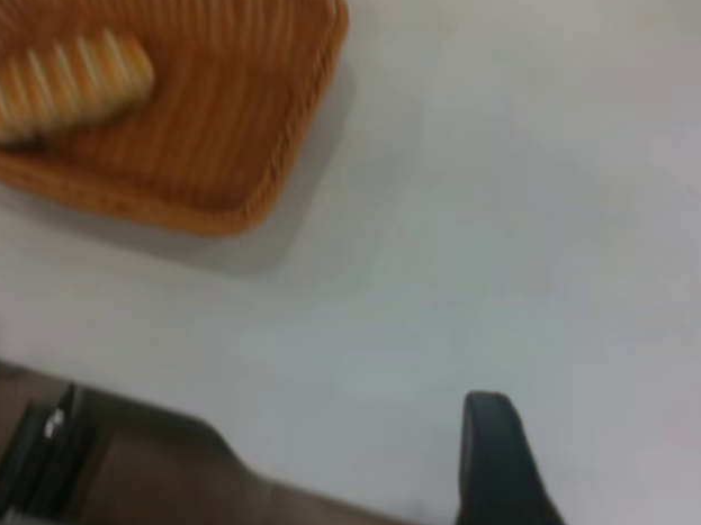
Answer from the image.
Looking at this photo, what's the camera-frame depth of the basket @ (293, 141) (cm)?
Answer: 45.1 centimeters.
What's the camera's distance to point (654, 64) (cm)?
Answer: 56.3 centimeters.
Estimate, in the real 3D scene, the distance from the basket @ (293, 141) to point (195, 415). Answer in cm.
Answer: 20.7 centimeters.
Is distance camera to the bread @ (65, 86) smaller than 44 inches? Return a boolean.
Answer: True
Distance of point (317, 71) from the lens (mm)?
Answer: 468 millimeters.
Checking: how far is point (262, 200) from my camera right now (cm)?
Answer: 43.6 centimeters.
